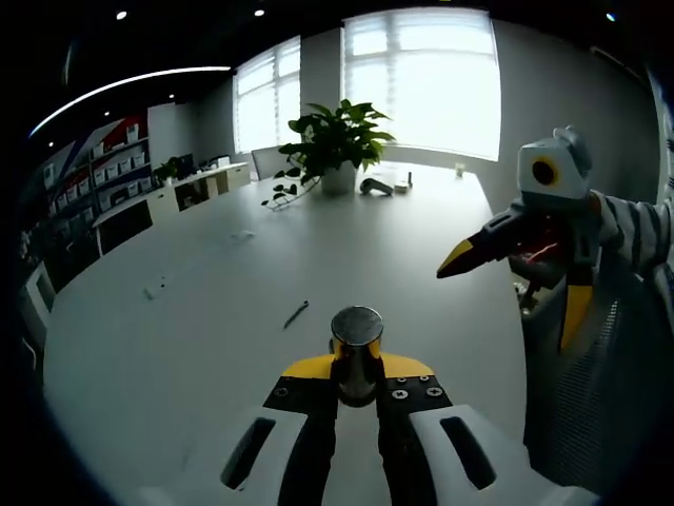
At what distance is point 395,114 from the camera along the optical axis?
2.037 m

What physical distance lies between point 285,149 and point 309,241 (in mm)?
461

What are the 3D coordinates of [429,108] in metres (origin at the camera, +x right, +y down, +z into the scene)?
(0.796, -1.555, 1.843)

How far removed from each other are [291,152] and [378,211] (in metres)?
0.363

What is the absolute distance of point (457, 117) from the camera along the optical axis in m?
1.756

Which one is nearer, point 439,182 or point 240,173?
point 439,182

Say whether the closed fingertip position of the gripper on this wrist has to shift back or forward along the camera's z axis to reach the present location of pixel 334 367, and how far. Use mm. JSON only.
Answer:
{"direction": "back", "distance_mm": 24}

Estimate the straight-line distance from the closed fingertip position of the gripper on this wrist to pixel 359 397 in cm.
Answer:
2.1

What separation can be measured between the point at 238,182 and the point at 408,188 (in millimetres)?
2727

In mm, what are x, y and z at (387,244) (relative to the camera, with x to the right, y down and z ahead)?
(70, -28, 453)

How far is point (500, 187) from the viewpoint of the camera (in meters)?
1.821

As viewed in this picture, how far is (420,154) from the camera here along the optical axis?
2.095m

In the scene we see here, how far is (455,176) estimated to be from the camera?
1302 mm

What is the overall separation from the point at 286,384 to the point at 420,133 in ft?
8.175

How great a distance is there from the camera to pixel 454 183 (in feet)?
3.488

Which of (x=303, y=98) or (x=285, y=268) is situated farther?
(x=303, y=98)

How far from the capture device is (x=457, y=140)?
6.155 feet

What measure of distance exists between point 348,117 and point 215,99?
4599 millimetres

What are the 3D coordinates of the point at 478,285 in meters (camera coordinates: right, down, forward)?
(0.209, 0.046, 0.327)

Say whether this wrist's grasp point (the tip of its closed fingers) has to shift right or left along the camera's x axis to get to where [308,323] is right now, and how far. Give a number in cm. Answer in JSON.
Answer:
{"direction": "left", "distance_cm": 6.0}

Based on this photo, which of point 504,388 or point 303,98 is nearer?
point 504,388

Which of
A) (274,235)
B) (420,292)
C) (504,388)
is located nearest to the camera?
(504,388)

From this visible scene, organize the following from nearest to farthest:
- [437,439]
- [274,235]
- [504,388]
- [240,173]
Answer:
[437,439] → [504,388] → [274,235] → [240,173]

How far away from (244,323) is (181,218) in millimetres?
703

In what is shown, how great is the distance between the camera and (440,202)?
0.728 meters

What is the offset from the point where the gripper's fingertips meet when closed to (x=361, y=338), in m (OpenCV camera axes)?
(0.000, -0.028, -0.036)

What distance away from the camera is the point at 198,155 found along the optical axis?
395.1 centimetres
